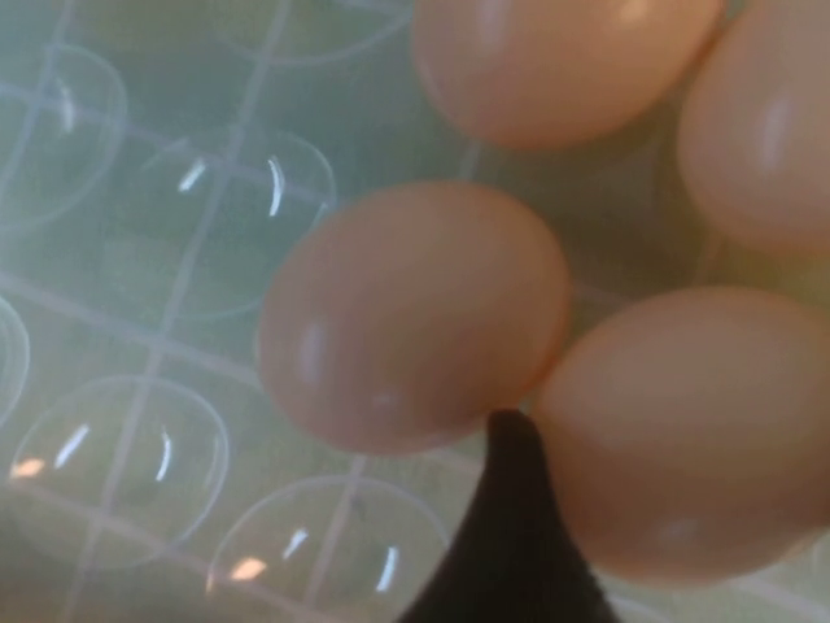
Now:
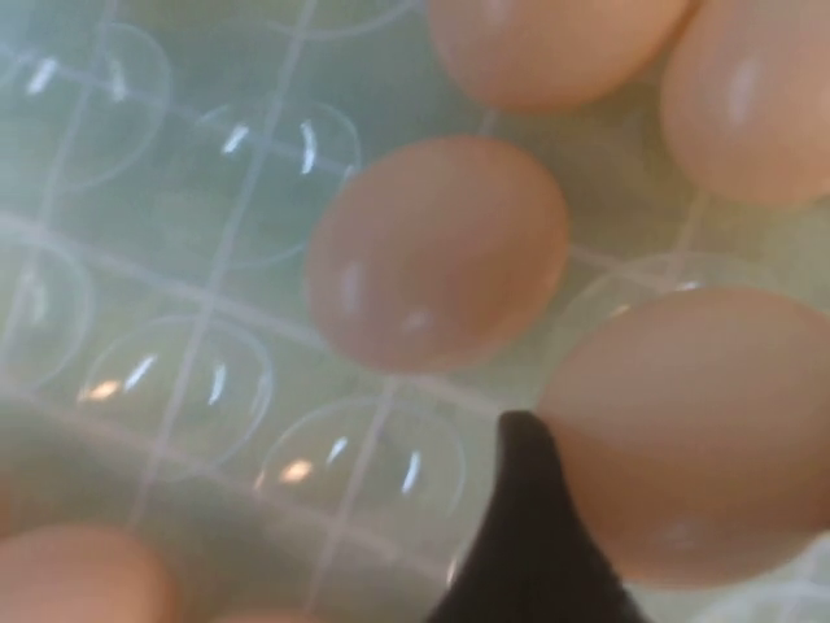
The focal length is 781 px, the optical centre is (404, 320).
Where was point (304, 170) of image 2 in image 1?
[271, 212]
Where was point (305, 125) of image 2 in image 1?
[272, 160]
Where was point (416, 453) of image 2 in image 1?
[393, 548]
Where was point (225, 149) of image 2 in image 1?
[181, 187]
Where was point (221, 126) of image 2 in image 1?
[178, 162]
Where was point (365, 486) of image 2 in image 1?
[331, 581]
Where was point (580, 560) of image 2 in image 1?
on the gripper
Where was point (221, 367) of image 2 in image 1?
[169, 436]
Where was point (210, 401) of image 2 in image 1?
[158, 476]
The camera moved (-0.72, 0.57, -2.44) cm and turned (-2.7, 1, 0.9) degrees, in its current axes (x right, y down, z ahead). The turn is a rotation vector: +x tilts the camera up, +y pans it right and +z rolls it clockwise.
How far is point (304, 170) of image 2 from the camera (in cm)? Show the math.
In image 1: (271, 212)
Lens distortion: small
With the camera's turn undone = (271, 212) rotated by (2.7, -1, -0.9) degrees = (254, 176)
Shift in x = 254 - 304 = -50 px
Pixels from centre = 254 - 404 = -150 px
Depth = (focal length * move right - pixels from centre * move ahead) / shift = (781 * (-0.72) - (-150) * (-2.44)) / (-50) = (-562.32 - 366) / (-50) = -928.32 / (-50) = 18.6 cm
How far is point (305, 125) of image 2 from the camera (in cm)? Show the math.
In image 1: (272, 160)
Lens distortion: small
With the camera's turn undone = (272, 160) rotated by (2.7, -1, -0.9) degrees = (254, 123)
Shift in x = 254 - 305 = -51 px
Pixels from centre = 254 - 404 = -150 px
Depth = (focal length * move right - pixels from centre * move ahead) / shift = (781 * (-0.72) - (-150) * (-2.44)) / (-51) = (-562.32 - 366) / (-51) = -928.32 / (-51) = 18.2 cm
